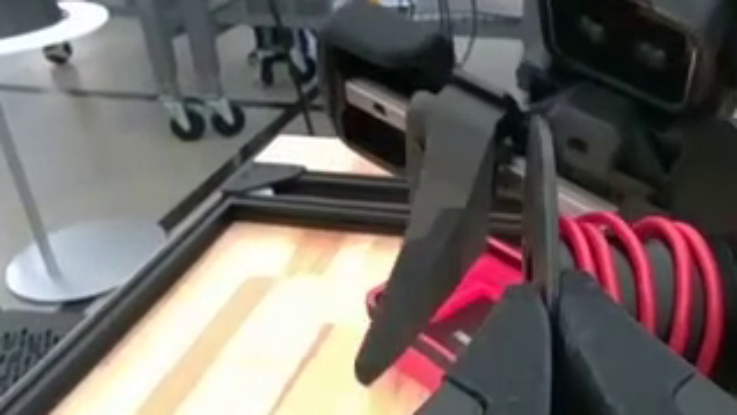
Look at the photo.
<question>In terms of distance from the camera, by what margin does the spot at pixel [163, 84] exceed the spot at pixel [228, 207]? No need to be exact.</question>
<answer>203 centimeters</answer>
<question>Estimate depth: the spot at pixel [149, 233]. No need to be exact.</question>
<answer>217 centimeters</answer>
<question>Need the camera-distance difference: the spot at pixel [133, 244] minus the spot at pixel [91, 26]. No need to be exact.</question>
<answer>33 centimeters</answer>
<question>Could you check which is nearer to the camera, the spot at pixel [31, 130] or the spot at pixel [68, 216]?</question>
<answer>The spot at pixel [68, 216]</answer>
